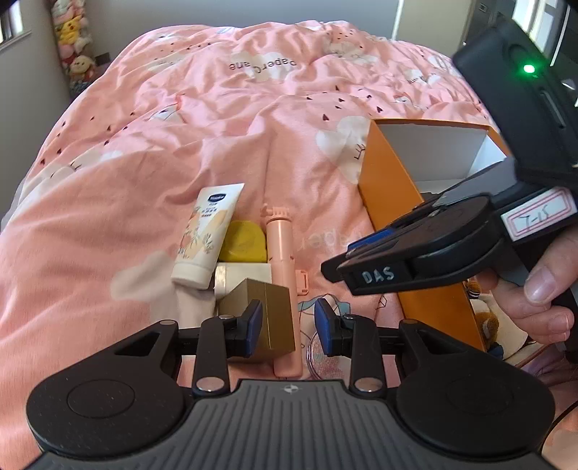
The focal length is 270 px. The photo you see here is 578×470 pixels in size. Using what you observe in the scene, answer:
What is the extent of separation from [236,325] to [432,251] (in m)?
0.08

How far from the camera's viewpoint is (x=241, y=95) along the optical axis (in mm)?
460

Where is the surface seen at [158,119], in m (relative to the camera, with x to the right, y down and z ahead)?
(-0.232, -0.215, 0.400)

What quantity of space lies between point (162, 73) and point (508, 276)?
737 mm

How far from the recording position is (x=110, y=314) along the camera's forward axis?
0.511ft

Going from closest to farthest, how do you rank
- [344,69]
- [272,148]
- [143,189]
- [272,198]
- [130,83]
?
[143,189] < [272,198] < [272,148] < [130,83] < [344,69]

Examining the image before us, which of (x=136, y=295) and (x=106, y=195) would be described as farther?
(x=106, y=195)

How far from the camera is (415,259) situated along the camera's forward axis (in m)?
0.10

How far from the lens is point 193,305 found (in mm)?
232

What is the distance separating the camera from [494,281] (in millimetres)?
120

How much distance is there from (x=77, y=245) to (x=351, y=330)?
0.23 m

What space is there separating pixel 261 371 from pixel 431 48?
2.69m

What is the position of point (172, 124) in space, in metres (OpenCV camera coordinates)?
(-0.189, -0.188, 0.377)

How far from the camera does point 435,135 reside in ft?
1.04

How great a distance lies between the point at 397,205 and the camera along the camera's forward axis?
27.0cm

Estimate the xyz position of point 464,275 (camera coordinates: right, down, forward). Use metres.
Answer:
(0.063, 0.013, 0.083)

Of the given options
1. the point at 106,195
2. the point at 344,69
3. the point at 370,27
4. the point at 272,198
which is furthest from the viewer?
the point at 370,27

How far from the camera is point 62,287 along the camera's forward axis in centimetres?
15.3

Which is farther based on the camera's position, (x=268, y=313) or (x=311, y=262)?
(x=311, y=262)

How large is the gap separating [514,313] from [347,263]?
10.1 cm

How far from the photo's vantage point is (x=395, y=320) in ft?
0.89

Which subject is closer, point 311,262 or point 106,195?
point 106,195

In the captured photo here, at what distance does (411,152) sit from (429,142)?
0.03m
